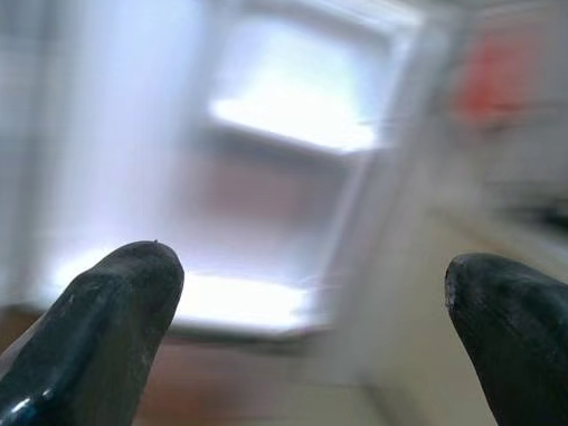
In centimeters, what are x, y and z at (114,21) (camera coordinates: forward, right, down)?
(40.5, -15.1, -17.1)

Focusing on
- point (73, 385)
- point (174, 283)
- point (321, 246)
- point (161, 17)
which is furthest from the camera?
point (321, 246)

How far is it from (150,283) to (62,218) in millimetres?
416

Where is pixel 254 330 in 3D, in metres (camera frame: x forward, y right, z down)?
(0.533, -0.035, 0.138)

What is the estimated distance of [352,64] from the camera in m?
0.476

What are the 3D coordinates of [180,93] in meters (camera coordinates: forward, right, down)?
(0.438, -0.100, -0.115)

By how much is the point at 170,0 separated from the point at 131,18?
1.52 inches

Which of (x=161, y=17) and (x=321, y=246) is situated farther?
(x=321, y=246)

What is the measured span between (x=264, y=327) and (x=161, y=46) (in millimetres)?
321

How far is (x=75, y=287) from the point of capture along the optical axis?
0.071 metres

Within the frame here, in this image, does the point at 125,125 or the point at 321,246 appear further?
the point at 321,246

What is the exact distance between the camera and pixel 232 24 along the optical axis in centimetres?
43.0

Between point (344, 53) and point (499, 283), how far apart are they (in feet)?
1.400

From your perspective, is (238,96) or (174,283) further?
(238,96)

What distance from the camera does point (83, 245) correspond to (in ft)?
1.523

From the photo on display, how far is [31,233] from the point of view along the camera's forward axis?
0.443 metres

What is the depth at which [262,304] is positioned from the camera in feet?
1.770

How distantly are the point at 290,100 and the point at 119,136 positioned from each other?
0.568 feet

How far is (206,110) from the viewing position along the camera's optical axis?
0.448 meters

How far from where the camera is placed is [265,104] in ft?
1.513

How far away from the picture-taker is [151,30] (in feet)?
1.362

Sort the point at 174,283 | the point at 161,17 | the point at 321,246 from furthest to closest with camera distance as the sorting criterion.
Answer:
the point at 321,246
the point at 161,17
the point at 174,283
